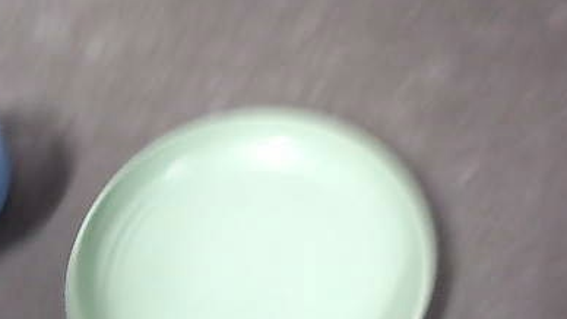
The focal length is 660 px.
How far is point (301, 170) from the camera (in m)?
0.403
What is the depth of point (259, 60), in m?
0.465
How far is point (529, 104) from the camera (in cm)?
39.2
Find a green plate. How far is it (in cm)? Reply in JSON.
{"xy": [260, 243], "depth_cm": 38.6}
